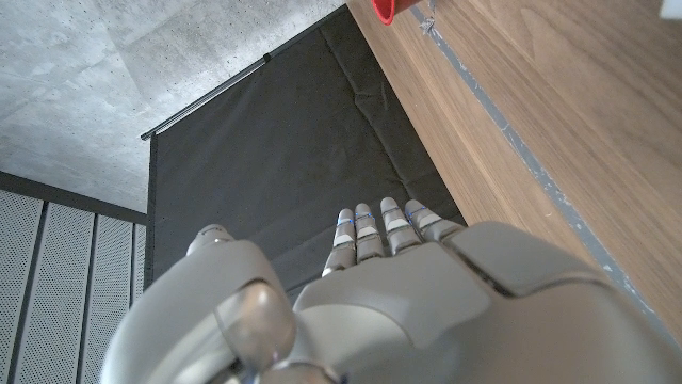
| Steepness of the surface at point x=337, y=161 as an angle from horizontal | 87° |
